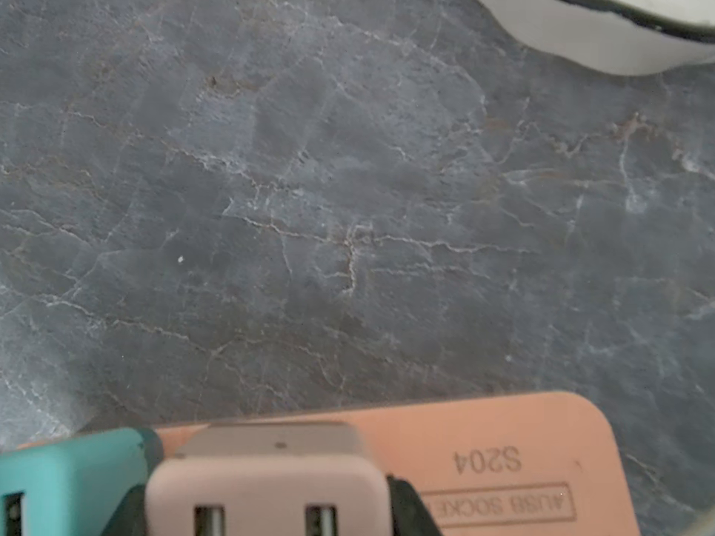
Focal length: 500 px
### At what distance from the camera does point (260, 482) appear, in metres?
0.081 metres, roughly.

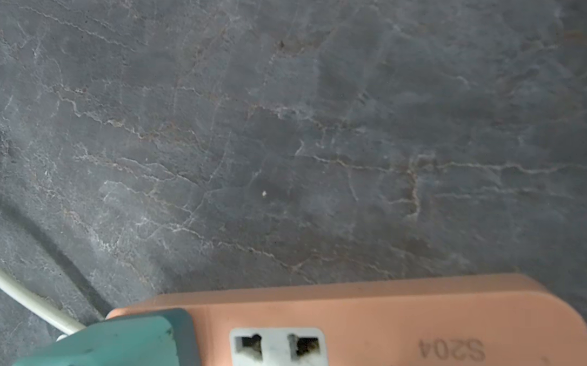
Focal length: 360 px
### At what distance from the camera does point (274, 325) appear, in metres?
0.119 metres, roughly.

